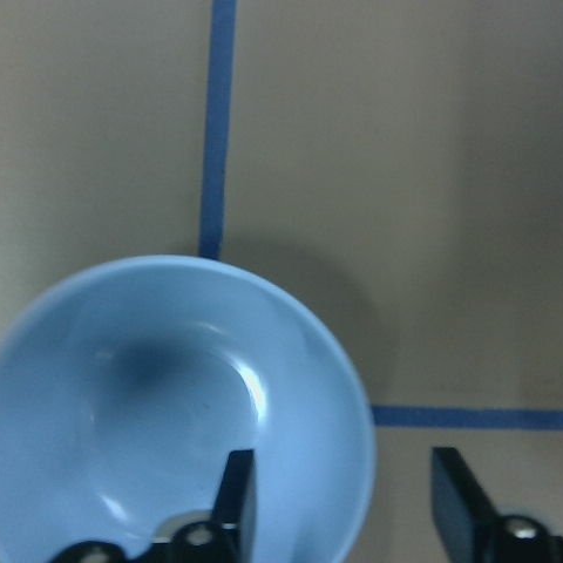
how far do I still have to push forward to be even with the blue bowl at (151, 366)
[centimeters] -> 7.9 cm
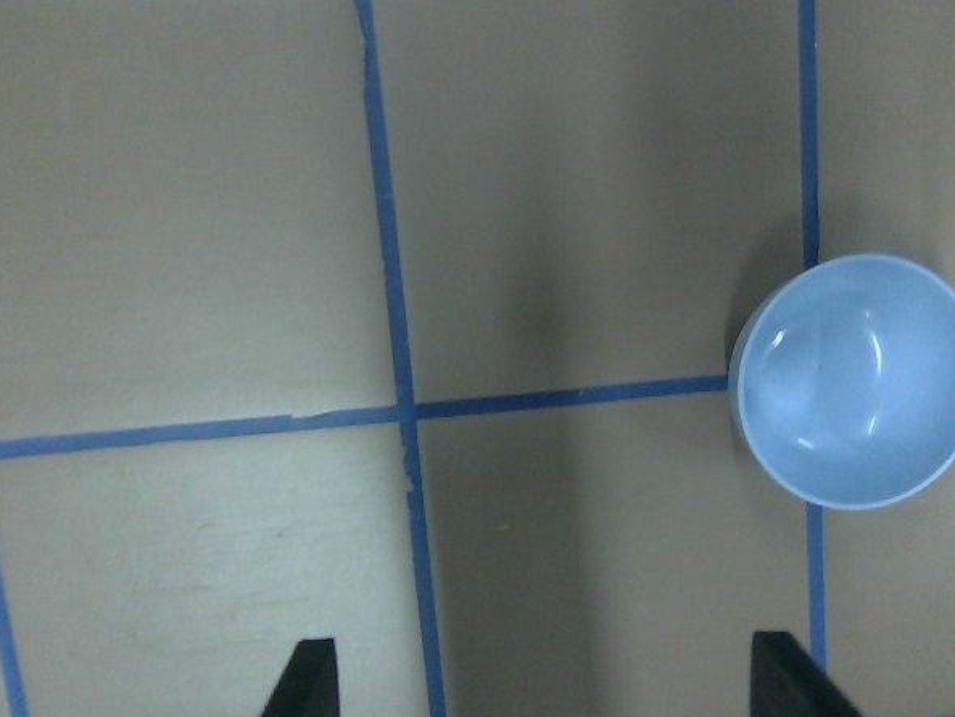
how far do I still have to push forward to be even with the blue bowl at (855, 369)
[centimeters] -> 29.7 cm
